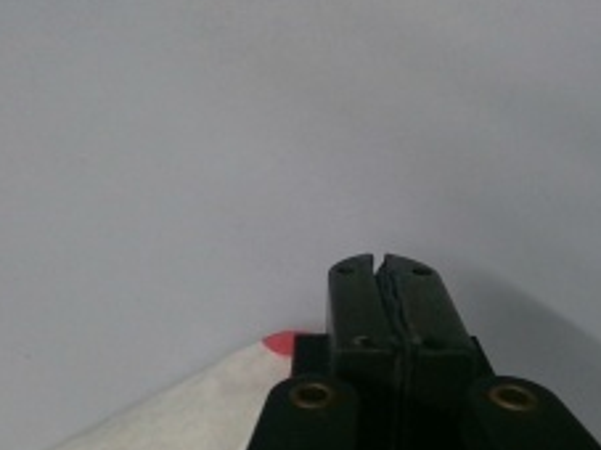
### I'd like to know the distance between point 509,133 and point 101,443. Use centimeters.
12.5 cm

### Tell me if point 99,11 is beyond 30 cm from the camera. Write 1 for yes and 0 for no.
0

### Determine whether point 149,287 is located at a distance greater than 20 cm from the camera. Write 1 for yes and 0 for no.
0

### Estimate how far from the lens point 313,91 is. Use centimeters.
16.9 cm

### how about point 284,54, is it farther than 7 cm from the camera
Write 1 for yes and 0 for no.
1

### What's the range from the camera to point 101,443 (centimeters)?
13.3 cm

